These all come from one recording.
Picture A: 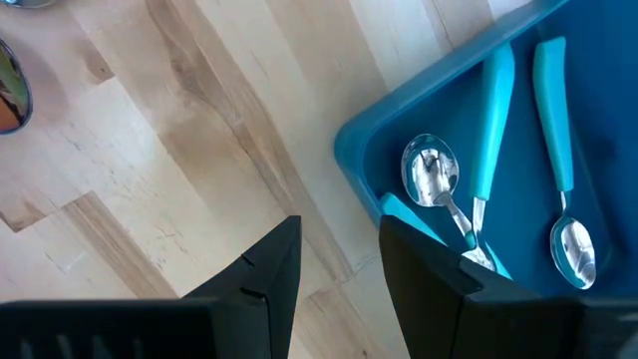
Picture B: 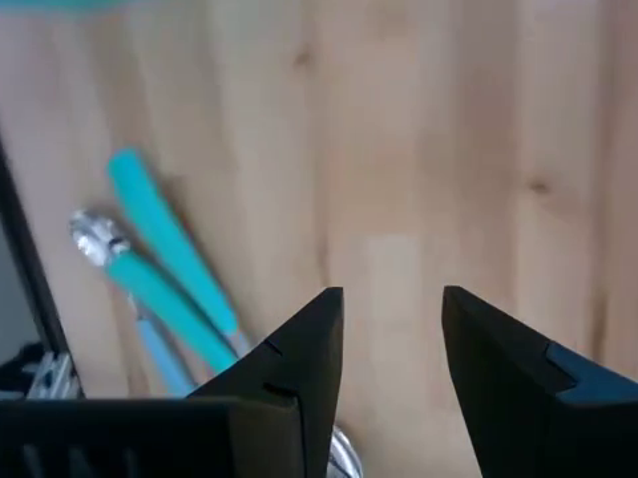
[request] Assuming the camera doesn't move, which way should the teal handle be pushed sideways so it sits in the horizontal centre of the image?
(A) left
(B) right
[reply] (B) right
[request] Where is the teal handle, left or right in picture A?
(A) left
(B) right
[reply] (B) right
